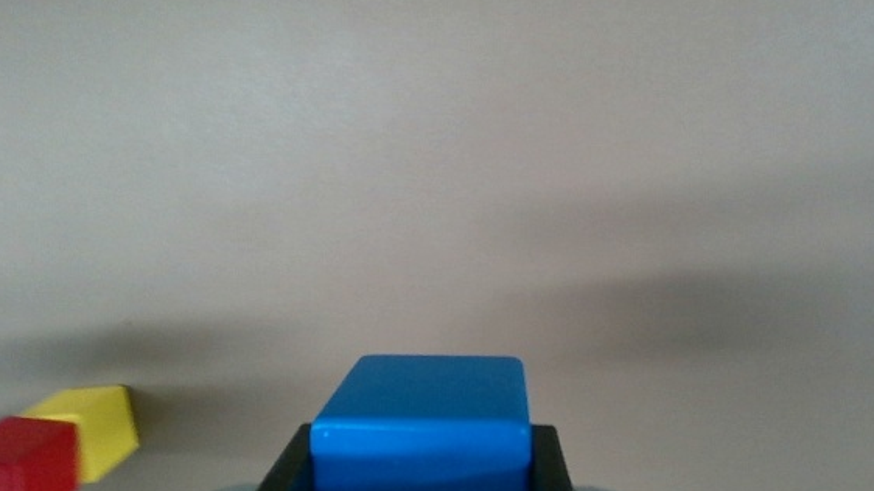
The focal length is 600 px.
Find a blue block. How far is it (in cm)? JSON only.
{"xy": [420, 438], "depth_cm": 13.4}
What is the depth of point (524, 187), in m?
0.39
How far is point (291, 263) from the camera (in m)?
0.41
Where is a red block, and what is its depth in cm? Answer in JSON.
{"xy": [22, 459], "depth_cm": 34.7}
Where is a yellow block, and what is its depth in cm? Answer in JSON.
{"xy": [101, 417], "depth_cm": 41.1}
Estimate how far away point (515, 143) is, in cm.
39.0
